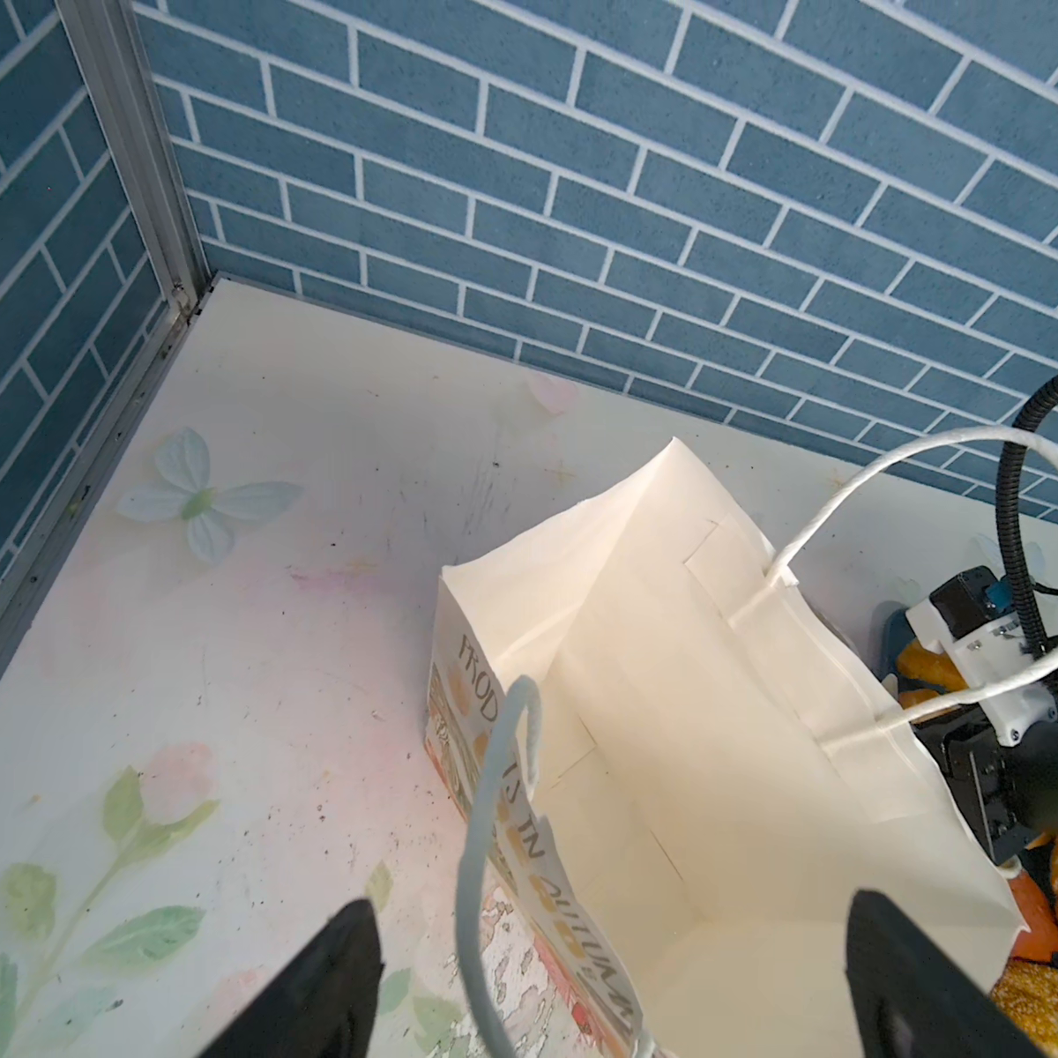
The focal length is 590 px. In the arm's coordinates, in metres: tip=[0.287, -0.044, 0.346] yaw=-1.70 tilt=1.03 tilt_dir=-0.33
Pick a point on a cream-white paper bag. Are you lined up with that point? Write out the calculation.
Cream-white paper bag: pixel (689, 846)
Spot straight below the gripper: (432, 943)
Error right in the picture ≈ 0.151 m
Error up in the picture ≈ 0.050 m
Picture right, in the arm's axes = (cos(yaw), sin(yaw)) = (cos(-1.70), sin(-1.70)) = (-0.129, -0.992)
Picture up, in the arm's axes = (-sin(yaw), cos(yaw)) = (0.992, -0.129)
Move = error right × picture right + error up × picture up = 0.151 × (-0.129, -0.992) + 0.050 × (0.992, -0.129) = (0.030, -0.156) m
New position = tip + move = (0.287, -0.044) + (0.030, -0.156) = (0.317, -0.200) m
Distance to move = √(0.030² + (-0.156)²) = 0.159 m
Lined up (within 0.02 m)? 0.159 ≥ 0.02, so no
